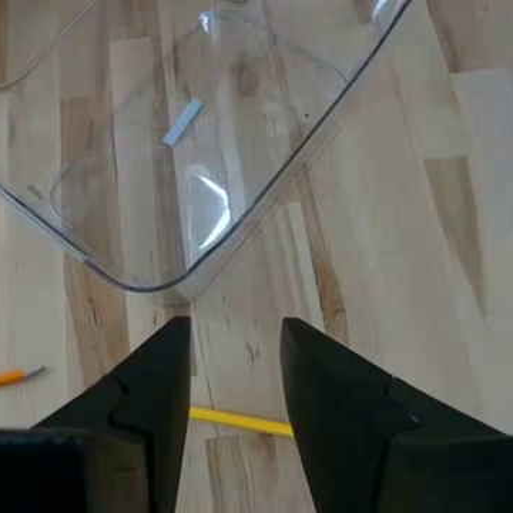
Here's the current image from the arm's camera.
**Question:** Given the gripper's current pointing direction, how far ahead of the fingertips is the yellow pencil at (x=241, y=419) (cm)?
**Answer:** The yellow pencil at (x=241, y=419) is 14.8 centimetres ahead.

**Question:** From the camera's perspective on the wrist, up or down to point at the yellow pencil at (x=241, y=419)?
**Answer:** I'd say down.

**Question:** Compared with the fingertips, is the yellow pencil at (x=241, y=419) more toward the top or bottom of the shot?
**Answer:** The yellow pencil at (x=241, y=419) is nearer the bottom of the shot than the fingertips.

